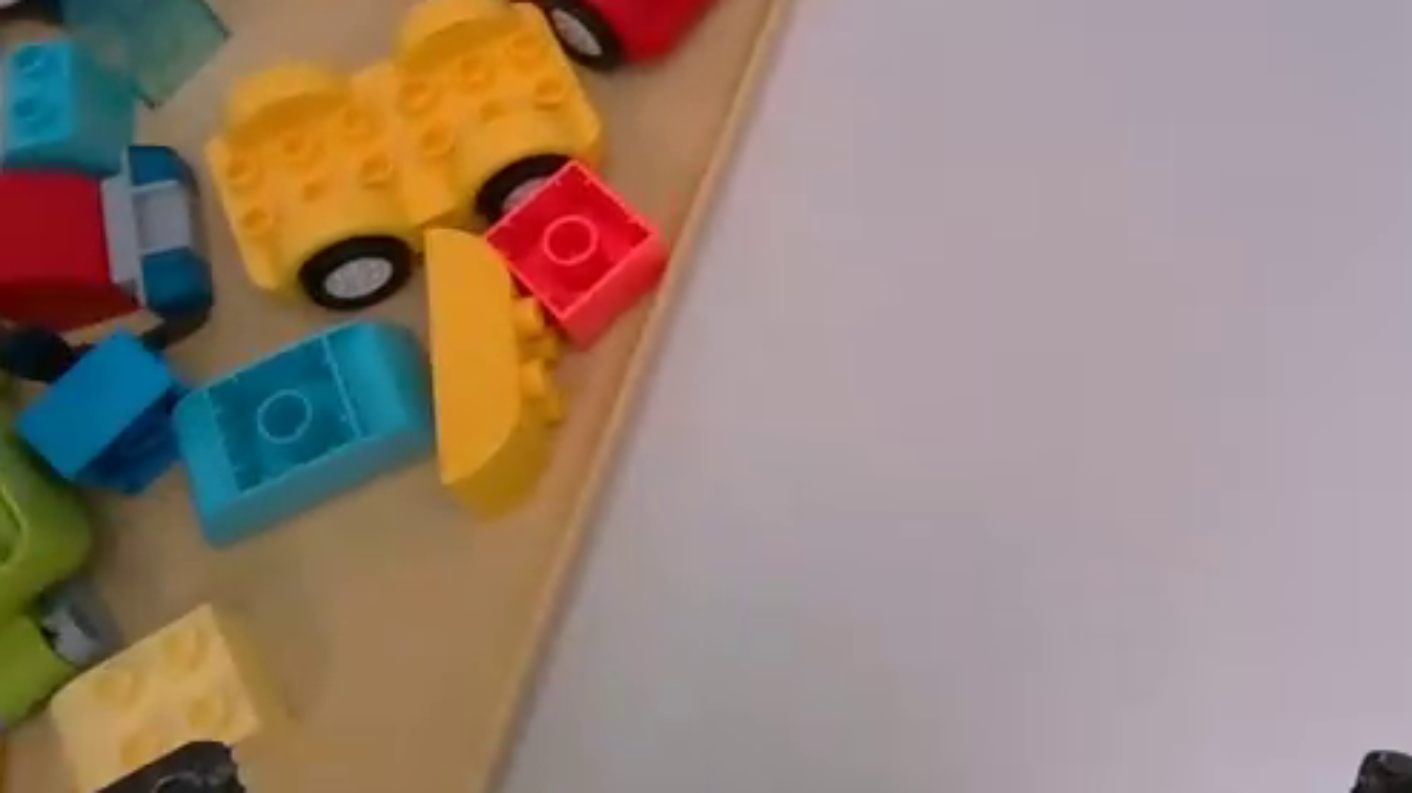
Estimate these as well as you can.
To put the yellow car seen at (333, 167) at the image centre by turning the camera, should the camera turn right or left? -> left
Would tapping the yellow car from the right move it closer to the middle of the image? -> no
